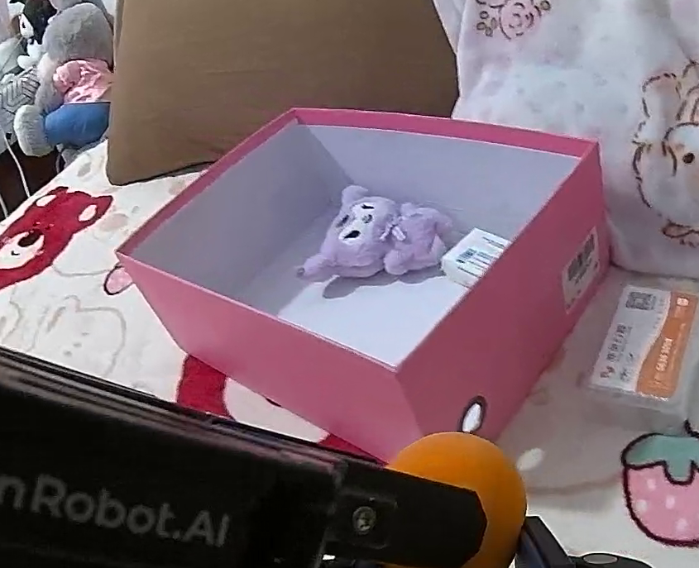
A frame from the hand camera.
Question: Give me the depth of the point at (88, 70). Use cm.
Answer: The camera sees the point at (88, 70) at a depth of 123.6 cm.

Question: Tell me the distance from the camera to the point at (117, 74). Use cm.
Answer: The point at (117, 74) sits 81.6 cm from the camera.

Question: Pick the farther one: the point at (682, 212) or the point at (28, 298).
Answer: For the point at (682, 212) versus the point at (28, 298), the deeper object is the point at (28, 298).

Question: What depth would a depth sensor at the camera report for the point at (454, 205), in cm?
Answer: The camera's distance to the point at (454, 205) comes out to 47.3 cm.

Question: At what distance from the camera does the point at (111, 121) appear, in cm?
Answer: The camera's distance to the point at (111, 121) comes out to 81.8 cm.

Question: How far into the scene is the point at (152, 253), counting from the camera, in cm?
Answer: Relative to the camera, the point at (152, 253) sits at a depth of 46.5 cm.

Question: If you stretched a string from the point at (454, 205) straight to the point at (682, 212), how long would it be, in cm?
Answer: The Euclidean distance from the point at (454, 205) to the point at (682, 212) measures 17.4 cm.

